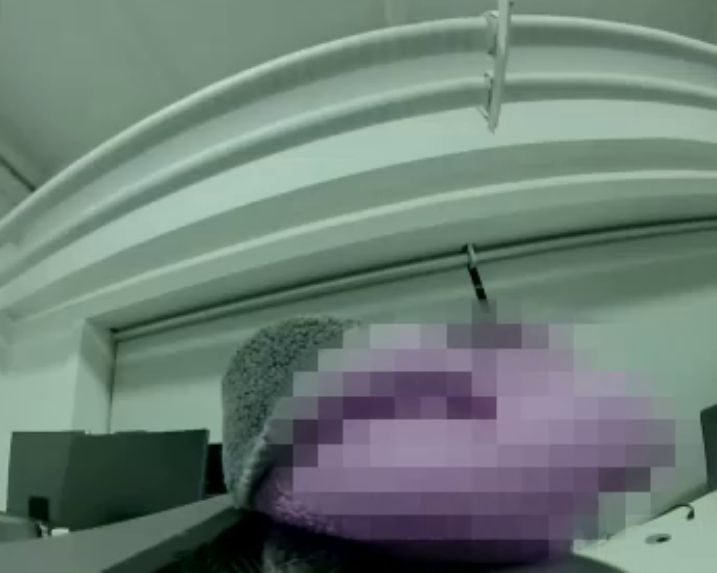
**Question:** Looking at this photo, what's the depth of the cloth near x=277, y=387? Tell me briefly.
**Answer:** In camera coordinates, the cloth near x=277, y=387 has a depth of 0.09 m.

**Question:** Depth estimate for point x=140, y=302, please. Tell me briefly.
**Answer:** Point x=140, y=302 is at a depth of 1.27 m.

**Question:** So which is further, point x=190, y=474 or point x=198, y=279? Tell me briefly.
**Answer:** Between point x=190, y=474 and point x=198, y=279, the object deeper in the scene is point x=198, y=279.

**Question:** Is point x=75, y=273 set back farther from the camera than point x=346, y=403? Return a boolean.
**Answer:** True

